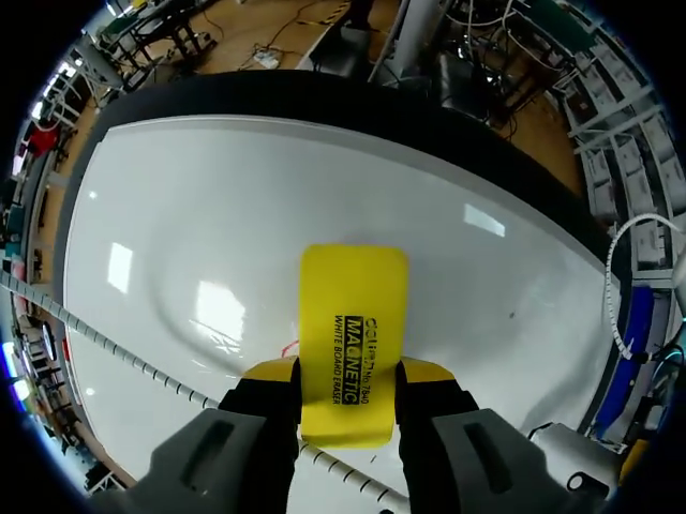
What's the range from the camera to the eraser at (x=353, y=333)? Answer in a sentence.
The depth is 9.2 cm.

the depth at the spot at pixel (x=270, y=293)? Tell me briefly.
13.6 cm, roughly.

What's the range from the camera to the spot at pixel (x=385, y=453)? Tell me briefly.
13.3 cm or so.

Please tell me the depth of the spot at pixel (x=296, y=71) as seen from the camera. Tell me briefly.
14.6 cm.

